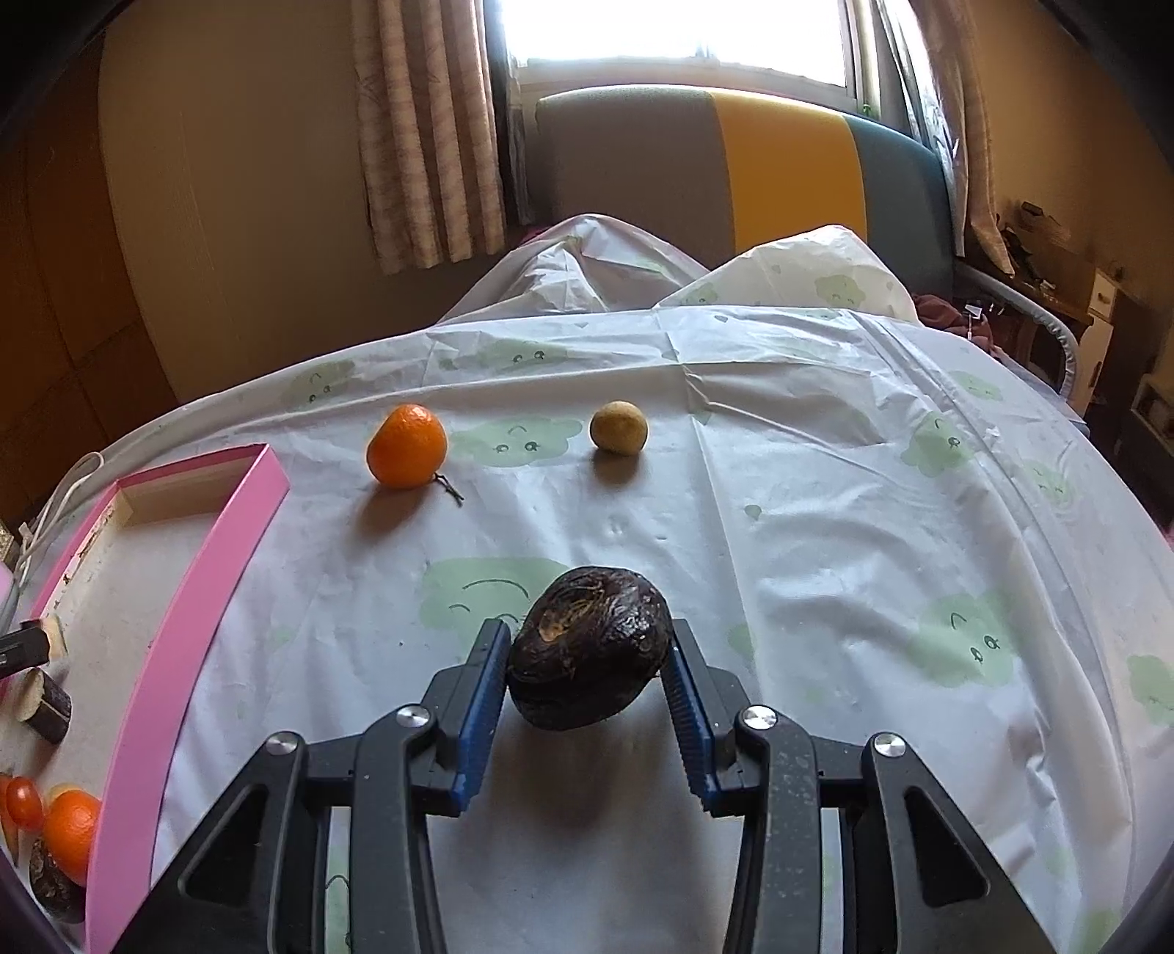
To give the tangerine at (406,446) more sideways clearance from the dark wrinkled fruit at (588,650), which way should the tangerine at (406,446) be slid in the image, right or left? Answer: left
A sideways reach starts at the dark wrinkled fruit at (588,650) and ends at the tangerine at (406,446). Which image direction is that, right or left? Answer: left
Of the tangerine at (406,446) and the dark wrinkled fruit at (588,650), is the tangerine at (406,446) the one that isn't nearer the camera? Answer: yes
